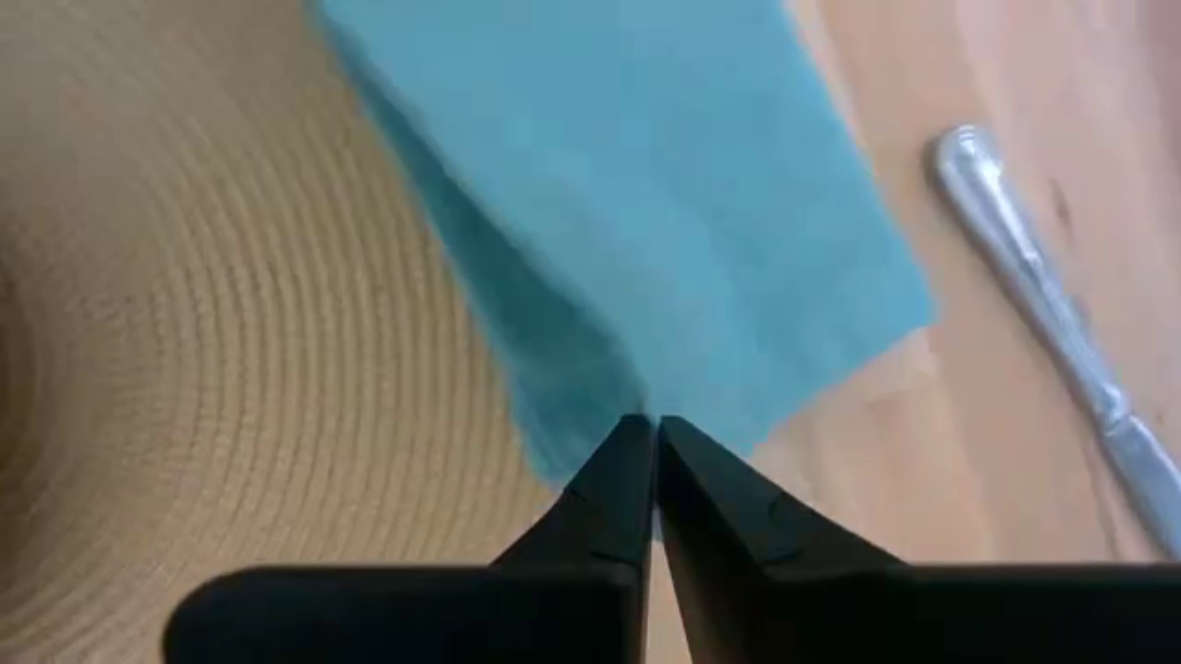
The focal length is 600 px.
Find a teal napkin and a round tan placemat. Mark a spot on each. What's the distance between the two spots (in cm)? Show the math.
Teal napkin: at (691, 277), depth ≈ 17.0 cm
Round tan placemat: at (255, 417), depth ≈ 16.2 cm
Gap across the image ≈ 12.6 cm
Depth gap = 17.0 - 16.2 = 0.8 cm
Straight-line distance = √(gap across the image² + depth gap²) = √(12.6² + 0.8²) = 12.6 cm
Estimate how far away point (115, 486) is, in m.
0.159
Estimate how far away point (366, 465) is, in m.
0.167
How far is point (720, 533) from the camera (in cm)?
6.8
